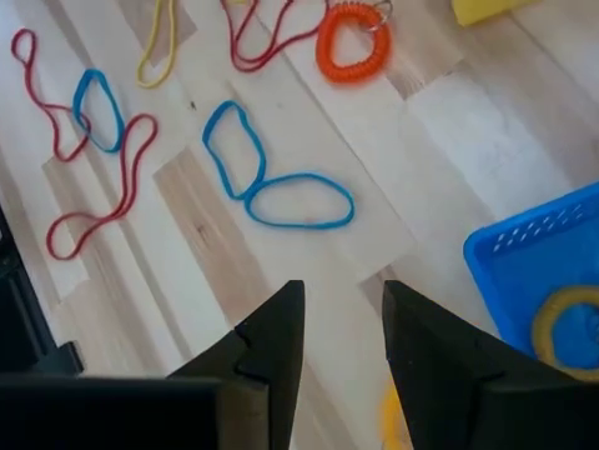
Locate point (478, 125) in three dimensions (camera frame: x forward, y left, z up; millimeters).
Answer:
(239, -107, 59)

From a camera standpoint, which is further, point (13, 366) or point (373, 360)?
point (13, 366)

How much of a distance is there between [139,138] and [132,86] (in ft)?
0.144

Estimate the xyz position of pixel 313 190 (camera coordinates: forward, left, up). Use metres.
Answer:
(0.267, -0.010, 0.022)

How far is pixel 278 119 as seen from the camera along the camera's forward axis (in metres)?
0.281

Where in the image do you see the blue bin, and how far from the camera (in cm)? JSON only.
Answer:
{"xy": [585, 270], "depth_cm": 21.1}

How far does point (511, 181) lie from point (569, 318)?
0.079 metres

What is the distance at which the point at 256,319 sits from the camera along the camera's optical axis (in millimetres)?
79

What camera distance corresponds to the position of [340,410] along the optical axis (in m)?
0.246

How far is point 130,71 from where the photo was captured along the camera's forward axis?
1.075ft

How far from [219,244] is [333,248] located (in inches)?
3.25

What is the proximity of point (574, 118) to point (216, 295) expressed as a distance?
244mm

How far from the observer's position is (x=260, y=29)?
0.962 ft

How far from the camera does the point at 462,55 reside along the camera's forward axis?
9.68 inches

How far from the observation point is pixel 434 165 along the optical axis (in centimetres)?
24.4

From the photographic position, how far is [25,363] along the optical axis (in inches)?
12.79

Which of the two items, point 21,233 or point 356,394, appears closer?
point 356,394

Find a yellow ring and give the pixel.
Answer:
[585,328]

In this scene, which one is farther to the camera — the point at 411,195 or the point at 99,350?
the point at 99,350
